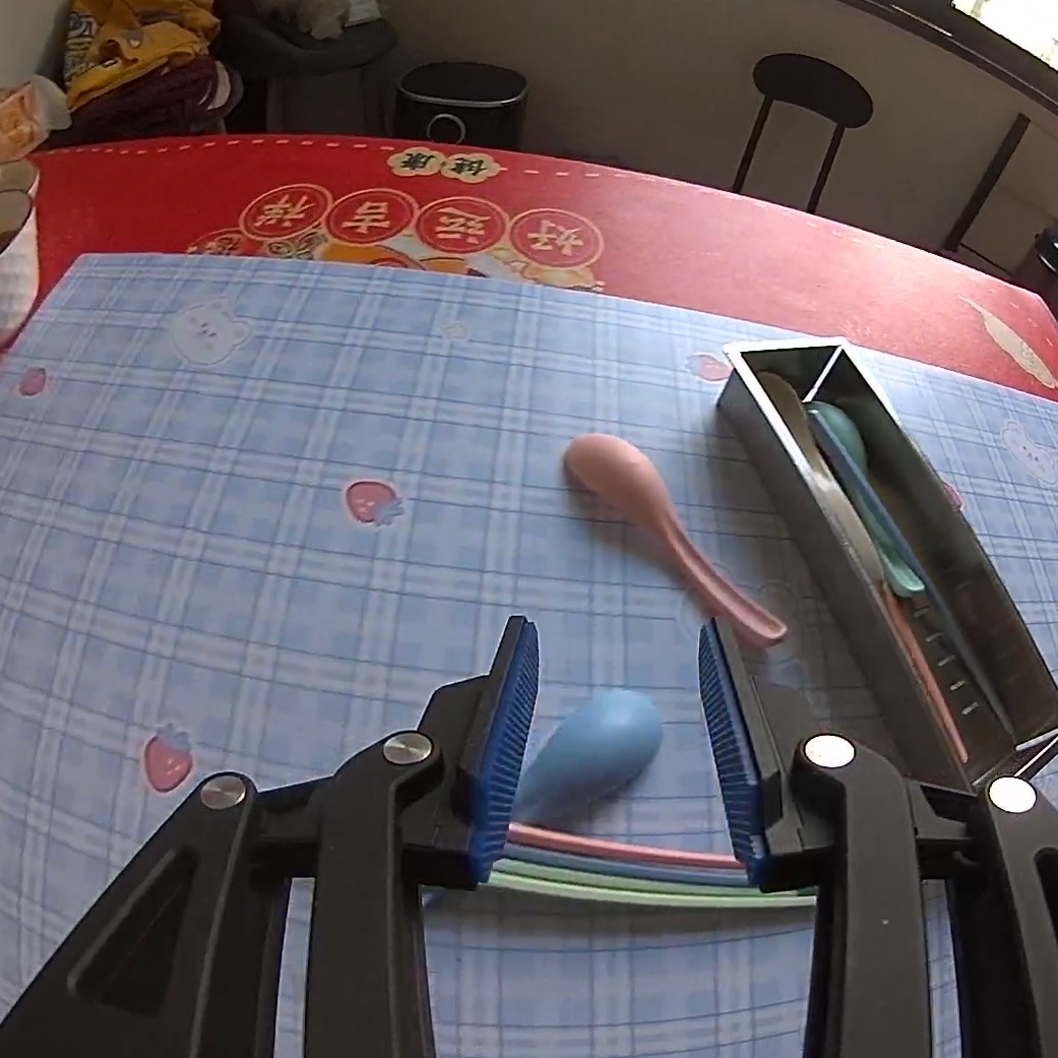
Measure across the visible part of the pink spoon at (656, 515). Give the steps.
Actual size ≈ 14.4 cm
Edge pixels: (575, 437), (784, 638)
Size in pixels = sqrt((784 - 575)^2 + (638 - 437)^2) = 290 px
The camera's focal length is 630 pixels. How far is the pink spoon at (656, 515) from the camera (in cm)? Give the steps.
Depth = focal length * actual size / size in pixels = 630 * 14.4 / 290 = 31.3 cm
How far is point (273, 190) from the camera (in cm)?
42.2
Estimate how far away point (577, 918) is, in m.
0.20
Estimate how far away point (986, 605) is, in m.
0.30
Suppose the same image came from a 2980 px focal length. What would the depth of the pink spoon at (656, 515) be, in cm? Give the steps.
Depth = focal length * actual size / size in pixels = 2980 * 14.4 / 290 = 148.0 cm
